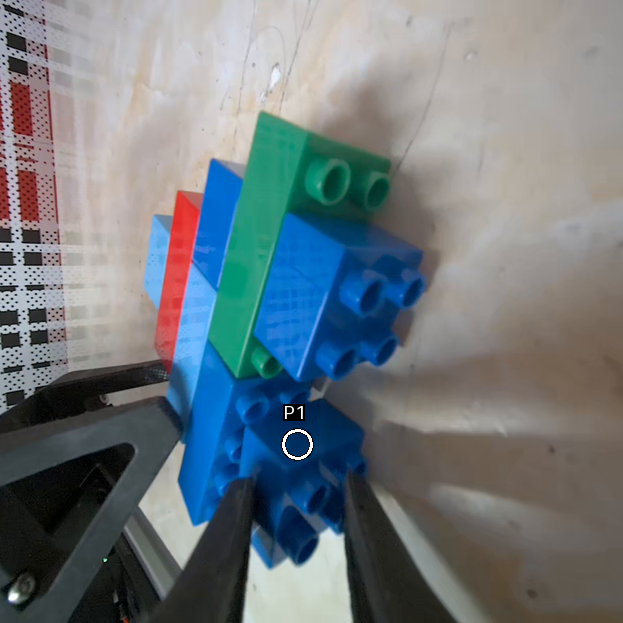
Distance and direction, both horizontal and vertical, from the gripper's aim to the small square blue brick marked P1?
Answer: right by 0.0 centimetres; up by 1.7 centimetres
